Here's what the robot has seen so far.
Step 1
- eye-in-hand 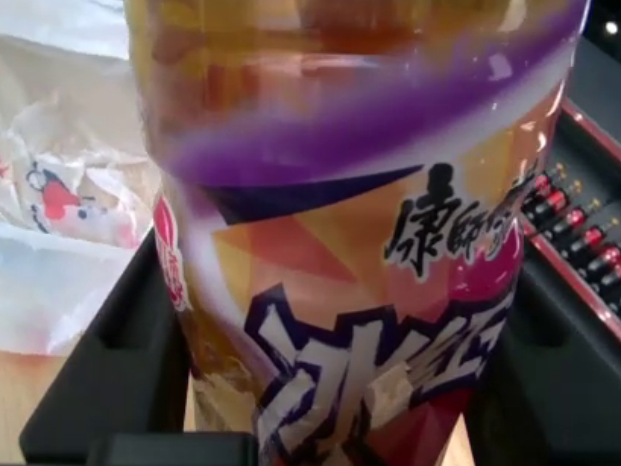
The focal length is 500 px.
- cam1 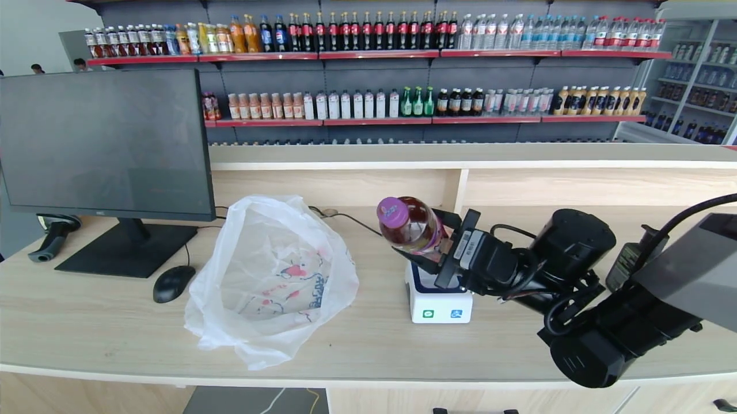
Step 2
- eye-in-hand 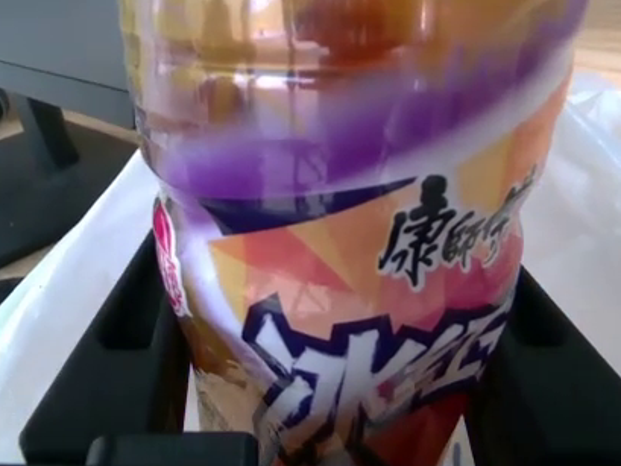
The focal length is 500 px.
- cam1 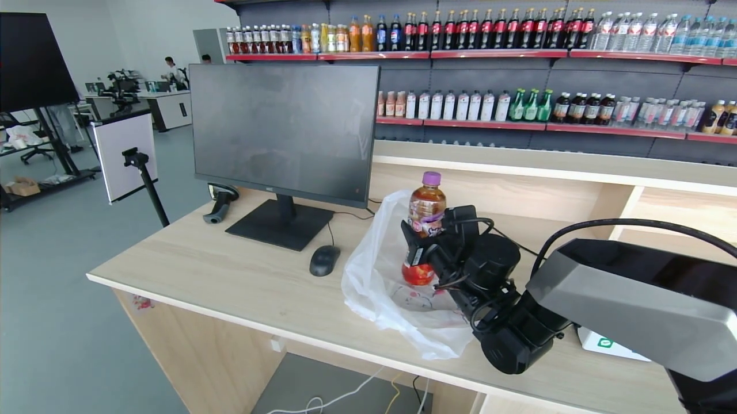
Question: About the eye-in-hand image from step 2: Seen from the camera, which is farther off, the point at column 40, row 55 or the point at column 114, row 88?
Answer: The point at column 40, row 55

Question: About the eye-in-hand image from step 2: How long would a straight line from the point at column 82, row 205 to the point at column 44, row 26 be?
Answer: Approx. 10.6 cm

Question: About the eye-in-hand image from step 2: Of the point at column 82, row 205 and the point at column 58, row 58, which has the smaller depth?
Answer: The point at column 58, row 58

